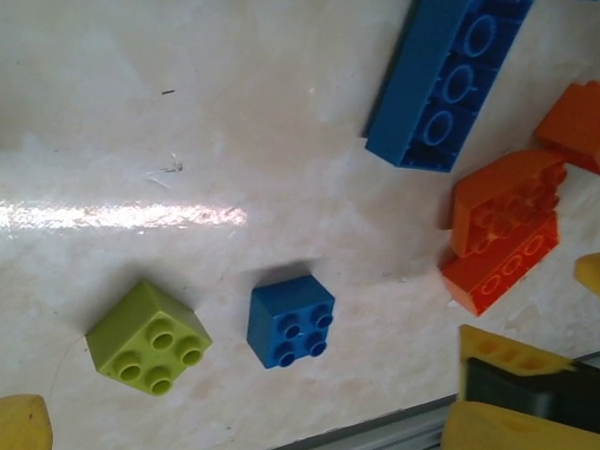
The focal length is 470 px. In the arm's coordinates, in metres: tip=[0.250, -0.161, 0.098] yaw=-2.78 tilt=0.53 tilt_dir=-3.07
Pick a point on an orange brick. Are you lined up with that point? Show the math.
Orange brick: pixel (580, 126)
Going straight down, the gripper lands at: (122, 227)
Gap right in the picture ≈ 0.217 m
Gap up in the picture ≈ 0.007 m
Picture right, in the arm's axes = (cos(yaw), sin(yaw)) = (cos(-2.78), sin(-2.78)) = (-0.935, -0.354)
Picture up, in the arm's axes = (-sin(yaw), cos(yaw)) = (0.354, -0.935)
Move = gap right · picture right + gap up · picture up = 0.217 · (-0.935, -0.354) + 0.007 · (0.354, -0.935) = (-0.200, -0.083) m
Target = tip + move = (0.250, -0.161) + (-0.200, -0.083) = (0.050, -0.244) m
Distance to move = √((-0.200)² + (-0.083)²) = 0.217 m
Lined up (within 0.02 m)? 0.217 ≥ 0.02, so no
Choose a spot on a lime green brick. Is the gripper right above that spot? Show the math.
Lime green brick: pixel (150, 337)
Going straight down, the gripper lands at: (122, 227)
Gap right in the picture ≈ -0.001 m
Gap up in the picture ≈ -0.032 m
Picture right, in the arm's axes = (cos(yaw), sin(yaw)) = (cos(-2.78), sin(-2.78)) = (-0.935, -0.354)
Picture up, in the arm's axes = (-sin(yaw), cos(yaw)) = (0.354, -0.935)
Move = gap right · picture right + gap up · picture up = -0.001 · (-0.935, -0.354) + (-0.032) · (0.354, -0.935) = (-0.010, 0.030) m
Target = tip + move = (0.250, -0.161) + (-0.010, 0.030) = (0.240, -0.131) m
Distance to move = √((-0.010)² + 0.030²) = 0.032 m
Lined up (within 0.02 m)? 0.032 ≥ 0.02, so no
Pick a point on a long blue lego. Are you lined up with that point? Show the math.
Long blue lego: pixel (468, 18)
Going straight down, the gripper lands at: (122, 227)
Gap right in the picture ≈ 0.118 m
Gap up in the picture ≈ 0.059 m
Picture right, in the arm's axes = (cos(yaw), sin(yaw)) = (cos(-2.78), sin(-2.78)) = (-0.935, -0.354)
Picture up, in the arm's axes = (-sin(yaw), cos(yaw)) = (0.354, -0.935)
Move = gap right · picture right + gap up · picture up = 0.118 · (-0.935, -0.354) + 0.059 · (0.354, -0.935) = (-0.089, -0.097) m
Target = tip + move = (0.250, -0.161) + (-0.089, -0.097) = (0.161, -0.258) m
Distance to move = √((-0.089)² + (-0.097)²) = 0.132 m
Lined up (within 0.02 m)? 0.132 ≥ 0.02, so no
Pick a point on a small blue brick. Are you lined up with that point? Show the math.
Small blue brick: pixel (292, 312)
Going straight down, the gripper lands at: (122, 227)
Gap right in the picture ≈ 0.059 m
Gap up in the picture ≈ -0.048 m
Picture right, in the arm's axes = (cos(yaw), sin(yaw)) = (cos(-2.78), sin(-2.78)) = (-0.935, -0.354)
Picture up, in the arm's axes = (-sin(yaw), cos(yaw)) = (0.354, -0.935)
Move = gap right · picture right + gap up · picture up = 0.059 · (-0.935, -0.354) + (-0.048) · (0.354, -0.935) = (-0.072, 0.024) m
Target = tip + move = (0.250, -0.161) + (-0.072, 0.024) = (0.178, -0.137) m
Distance to move = √((-0.072)² + 0.024²) = 0.076 m
Lined up (within 0.02 m)? 0.076 ≥ 0.02, so no
